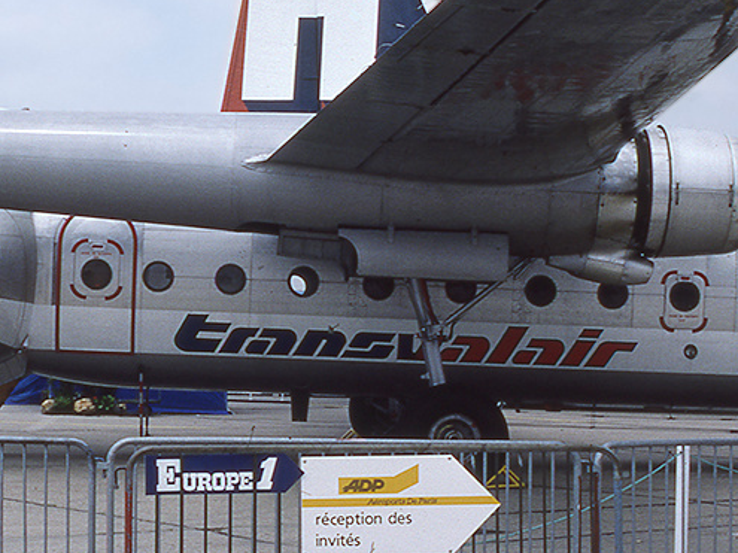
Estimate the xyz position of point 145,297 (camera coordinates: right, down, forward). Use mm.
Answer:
(-2610, 248, 15237)

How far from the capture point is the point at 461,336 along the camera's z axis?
50.1 feet

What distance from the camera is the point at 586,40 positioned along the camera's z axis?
35.6ft

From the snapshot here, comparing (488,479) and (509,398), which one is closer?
(488,479)

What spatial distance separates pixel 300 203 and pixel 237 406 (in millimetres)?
24142

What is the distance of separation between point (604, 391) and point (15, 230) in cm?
726

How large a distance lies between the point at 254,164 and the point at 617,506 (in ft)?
20.0

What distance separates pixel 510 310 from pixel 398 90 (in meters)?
4.78

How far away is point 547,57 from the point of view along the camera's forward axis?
11.1m

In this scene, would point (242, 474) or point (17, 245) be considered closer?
point (242, 474)

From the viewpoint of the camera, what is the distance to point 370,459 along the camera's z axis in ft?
24.2

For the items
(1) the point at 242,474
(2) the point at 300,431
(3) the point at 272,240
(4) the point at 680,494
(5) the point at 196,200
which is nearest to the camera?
(1) the point at 242,474

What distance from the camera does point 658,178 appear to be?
13.8 metres

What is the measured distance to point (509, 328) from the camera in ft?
50.7

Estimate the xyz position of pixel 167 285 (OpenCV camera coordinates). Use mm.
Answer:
(-2341, 107, 15214)

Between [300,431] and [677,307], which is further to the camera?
[300,431]

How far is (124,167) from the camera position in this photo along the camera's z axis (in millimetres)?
12042

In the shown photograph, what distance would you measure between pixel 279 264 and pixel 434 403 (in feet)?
7.99

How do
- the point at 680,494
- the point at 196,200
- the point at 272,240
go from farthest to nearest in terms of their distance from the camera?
the point at 272,240, the point at 196,200, the point at 680,494

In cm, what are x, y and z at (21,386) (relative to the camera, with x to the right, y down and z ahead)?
(-869, 279, 3228)

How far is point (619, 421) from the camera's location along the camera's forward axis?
3224 cm

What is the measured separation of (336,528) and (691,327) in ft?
31.4

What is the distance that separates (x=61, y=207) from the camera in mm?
12171
